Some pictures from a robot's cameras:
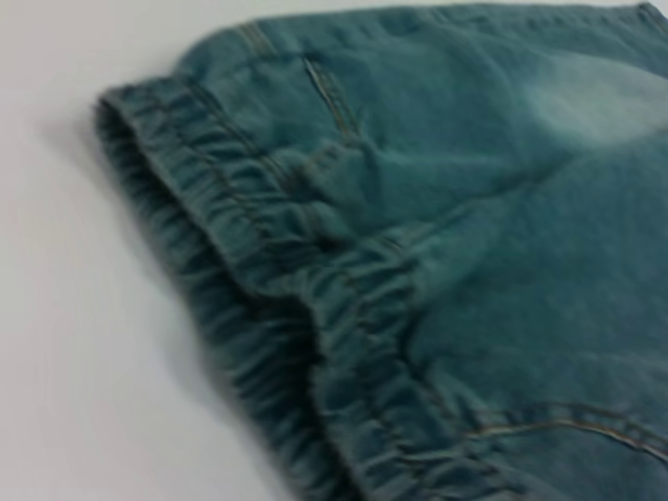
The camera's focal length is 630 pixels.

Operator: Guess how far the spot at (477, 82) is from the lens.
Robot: 35.8 centimeters.
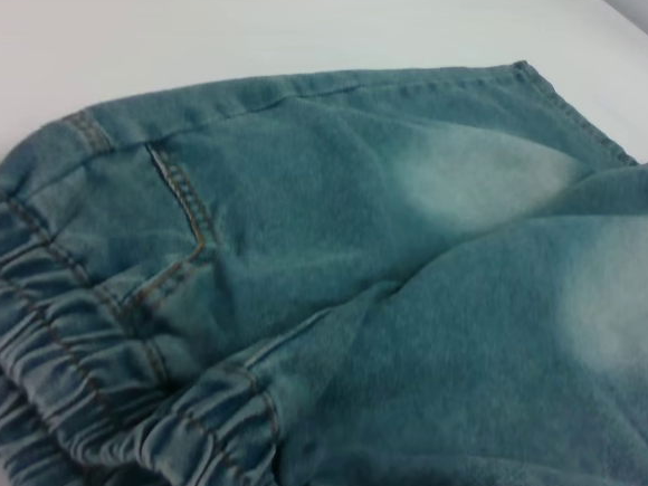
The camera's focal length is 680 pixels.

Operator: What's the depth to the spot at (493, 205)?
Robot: 40.3 centimeters.
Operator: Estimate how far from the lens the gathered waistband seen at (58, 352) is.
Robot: 22.1 centimeters.
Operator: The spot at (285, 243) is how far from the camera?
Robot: 30.1 centimeters.
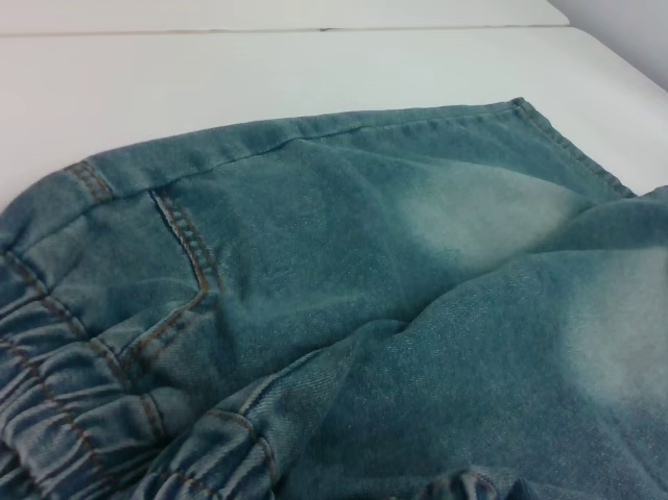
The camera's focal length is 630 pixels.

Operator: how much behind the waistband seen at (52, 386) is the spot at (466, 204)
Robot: 18.8 centimeters.
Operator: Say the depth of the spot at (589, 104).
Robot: 62.6 centimeters.
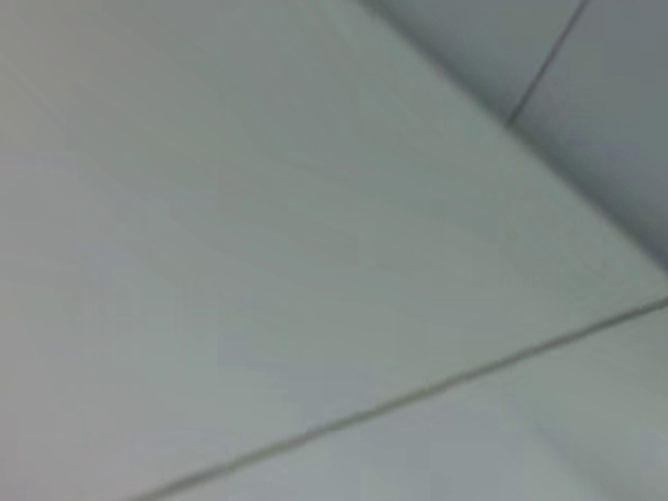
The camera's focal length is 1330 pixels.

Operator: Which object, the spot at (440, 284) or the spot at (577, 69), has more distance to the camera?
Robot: The spot at (577, 69).
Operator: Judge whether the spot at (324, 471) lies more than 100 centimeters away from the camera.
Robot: No.
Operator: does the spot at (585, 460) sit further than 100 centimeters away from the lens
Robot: No.
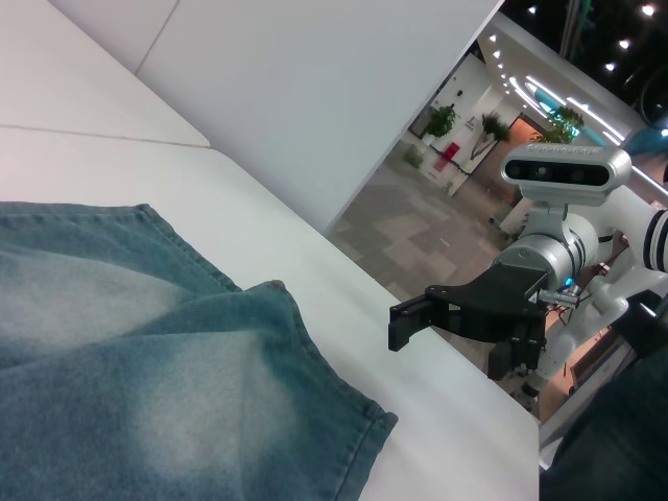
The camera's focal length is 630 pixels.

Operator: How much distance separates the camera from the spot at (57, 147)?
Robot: 58.6 centimeters.
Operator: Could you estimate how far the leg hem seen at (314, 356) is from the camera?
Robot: 51.3 centimeters.
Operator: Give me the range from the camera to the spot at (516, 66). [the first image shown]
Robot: 38.5 centimeters.
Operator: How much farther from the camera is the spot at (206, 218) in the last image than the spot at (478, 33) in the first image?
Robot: 27.6 centimeters.
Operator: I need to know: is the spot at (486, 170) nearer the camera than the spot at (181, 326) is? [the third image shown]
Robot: No.
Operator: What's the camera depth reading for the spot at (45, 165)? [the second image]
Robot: 26.7 centimeters.
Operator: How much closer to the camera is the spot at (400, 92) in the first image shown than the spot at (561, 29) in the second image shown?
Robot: 36.3 centimeters.
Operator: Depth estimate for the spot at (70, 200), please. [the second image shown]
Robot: 26.3 centimeters.
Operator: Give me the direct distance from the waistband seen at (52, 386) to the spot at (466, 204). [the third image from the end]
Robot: 26.8 centimeters.
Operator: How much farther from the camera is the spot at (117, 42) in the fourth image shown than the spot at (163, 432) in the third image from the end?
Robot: 56.8 centimeters.
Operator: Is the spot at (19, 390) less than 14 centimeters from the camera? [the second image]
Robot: No.
